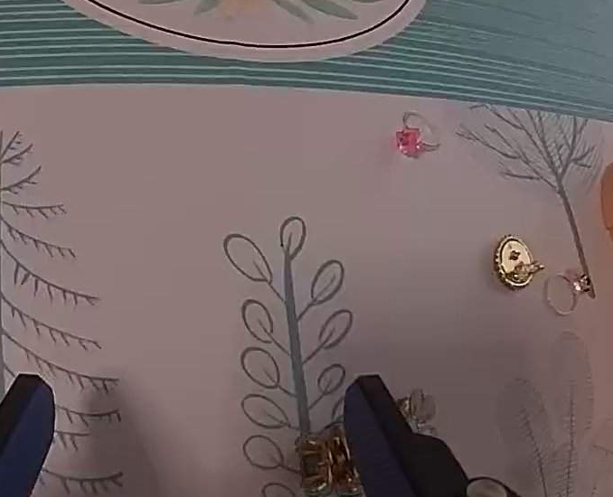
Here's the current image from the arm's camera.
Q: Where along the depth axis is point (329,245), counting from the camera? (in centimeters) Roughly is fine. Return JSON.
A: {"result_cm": 18}
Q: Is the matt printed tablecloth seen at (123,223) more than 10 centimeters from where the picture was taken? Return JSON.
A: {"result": true}
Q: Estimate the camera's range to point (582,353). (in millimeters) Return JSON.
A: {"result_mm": 200}
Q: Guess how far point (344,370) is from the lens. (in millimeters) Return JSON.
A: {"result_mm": 166}
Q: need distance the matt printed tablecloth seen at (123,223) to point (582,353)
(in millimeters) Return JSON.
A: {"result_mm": 178}
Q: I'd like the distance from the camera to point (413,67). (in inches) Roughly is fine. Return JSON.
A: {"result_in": 9}
